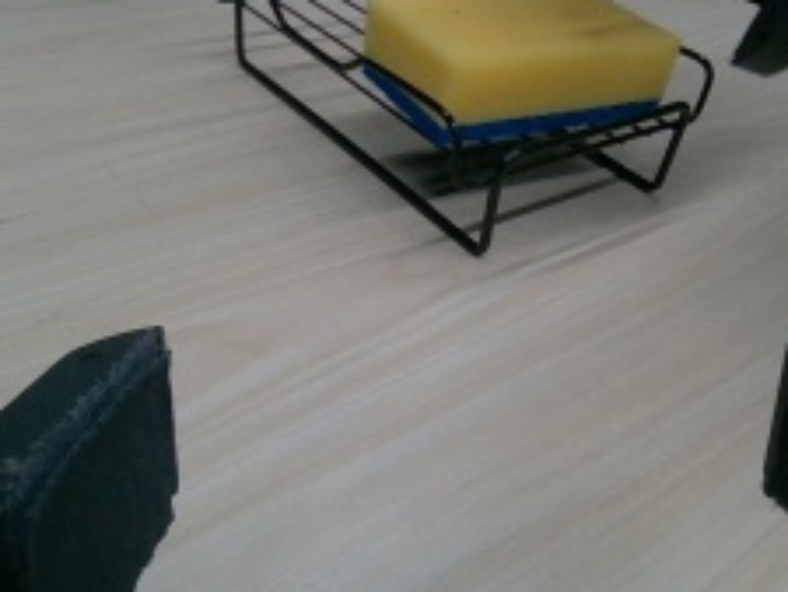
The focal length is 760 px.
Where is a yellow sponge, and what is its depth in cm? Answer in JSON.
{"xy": [516, 50], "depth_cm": 27.5}
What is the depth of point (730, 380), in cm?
25.4
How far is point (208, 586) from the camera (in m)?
0.179
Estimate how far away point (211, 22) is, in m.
0.439
